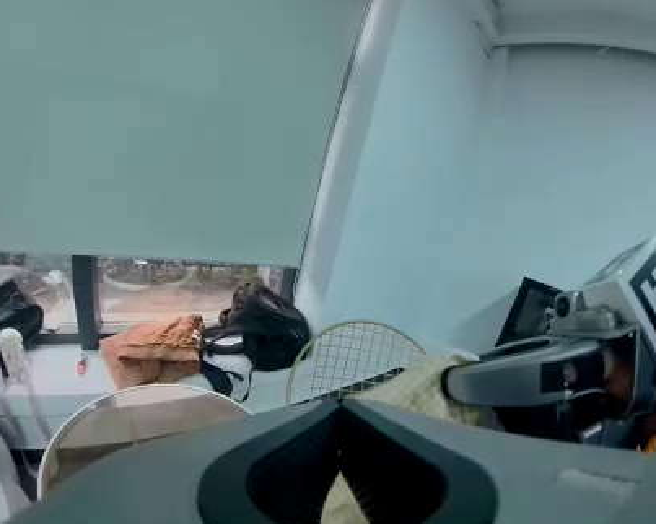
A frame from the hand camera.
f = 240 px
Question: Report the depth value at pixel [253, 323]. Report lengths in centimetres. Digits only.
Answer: 85.9

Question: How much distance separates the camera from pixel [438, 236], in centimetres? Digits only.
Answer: 150.8

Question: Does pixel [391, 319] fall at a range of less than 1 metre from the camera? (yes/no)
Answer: No

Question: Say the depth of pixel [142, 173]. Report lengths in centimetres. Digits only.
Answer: 69.3

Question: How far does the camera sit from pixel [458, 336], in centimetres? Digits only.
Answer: 153.3

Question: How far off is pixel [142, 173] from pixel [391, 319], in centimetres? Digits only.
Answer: 140.6

